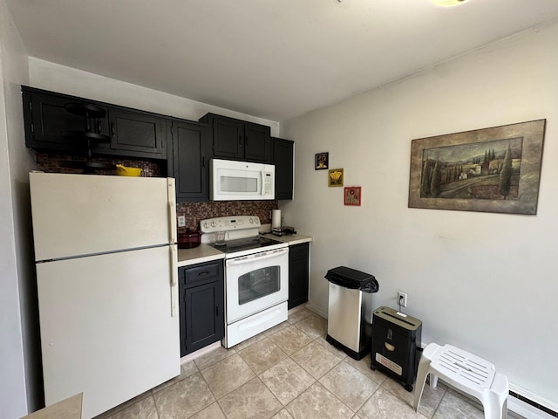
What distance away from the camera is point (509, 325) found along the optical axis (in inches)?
56.8

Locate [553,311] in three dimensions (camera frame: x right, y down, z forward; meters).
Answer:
(1.67, 0.62, 1.30)

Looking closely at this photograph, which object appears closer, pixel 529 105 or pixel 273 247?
pixel 529 105

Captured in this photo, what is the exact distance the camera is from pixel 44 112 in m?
1.47

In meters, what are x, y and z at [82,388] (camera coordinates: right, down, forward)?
(-1.26, 1.14, 1.37)

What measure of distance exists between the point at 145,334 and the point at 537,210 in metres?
2.74

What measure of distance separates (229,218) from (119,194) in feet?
4.35

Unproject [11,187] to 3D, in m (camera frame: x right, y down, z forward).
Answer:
(-1.42, -0.12, 1.14)

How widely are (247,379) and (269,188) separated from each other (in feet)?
6.23

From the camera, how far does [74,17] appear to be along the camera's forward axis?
1.26m

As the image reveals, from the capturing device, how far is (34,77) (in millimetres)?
1640

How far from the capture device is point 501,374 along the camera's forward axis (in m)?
1.44

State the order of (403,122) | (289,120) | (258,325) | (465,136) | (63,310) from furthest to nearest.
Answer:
1. (289,120)
2. (258,325)
3. (403,122)
4. (465,136)
5. (63,310)

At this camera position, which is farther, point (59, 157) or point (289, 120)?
point (289, 120)

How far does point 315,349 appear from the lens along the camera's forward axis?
2100mm

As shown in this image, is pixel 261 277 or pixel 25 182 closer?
pixel 25 182

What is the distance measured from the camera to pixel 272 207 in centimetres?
319

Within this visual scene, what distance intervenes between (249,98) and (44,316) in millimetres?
2379

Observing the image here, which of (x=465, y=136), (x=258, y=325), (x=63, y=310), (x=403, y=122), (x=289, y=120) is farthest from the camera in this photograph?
(x=289, y=120)

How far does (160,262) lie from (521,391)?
102 inches

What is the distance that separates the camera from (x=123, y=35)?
54.9 inches

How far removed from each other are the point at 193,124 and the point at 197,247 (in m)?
1.25

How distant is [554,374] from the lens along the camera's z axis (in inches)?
51.6
